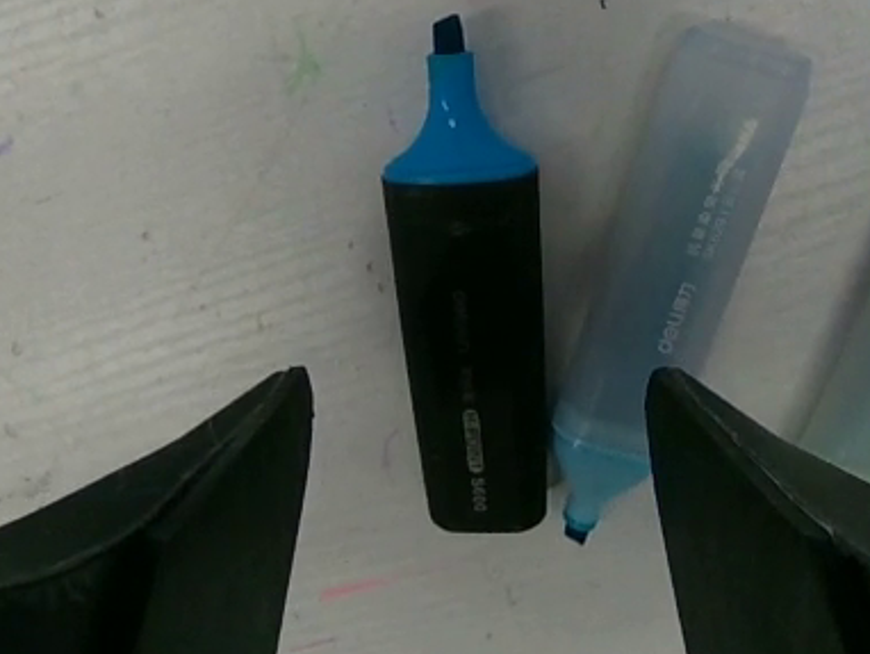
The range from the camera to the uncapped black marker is 0.16 m.
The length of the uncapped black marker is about 0.10 m.
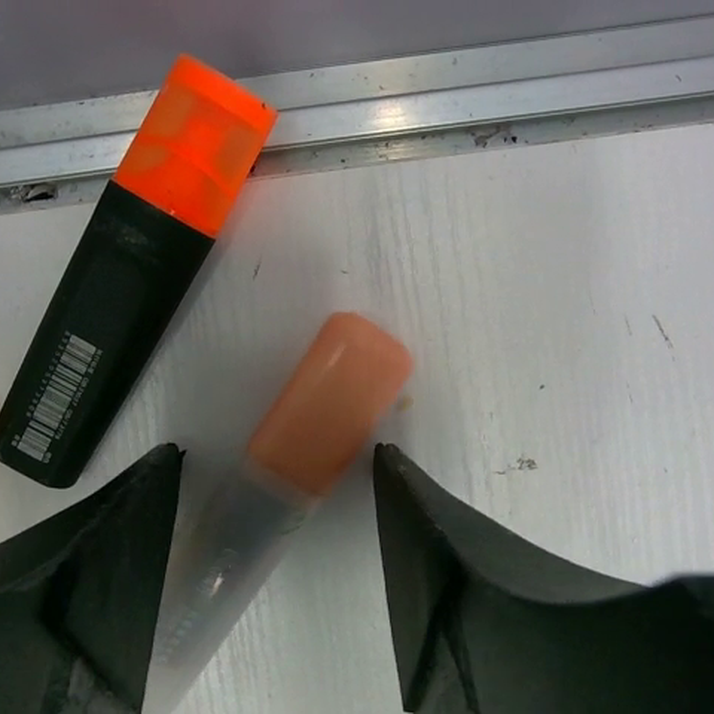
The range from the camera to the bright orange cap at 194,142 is 0.13 m.
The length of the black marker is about 0.10 m.
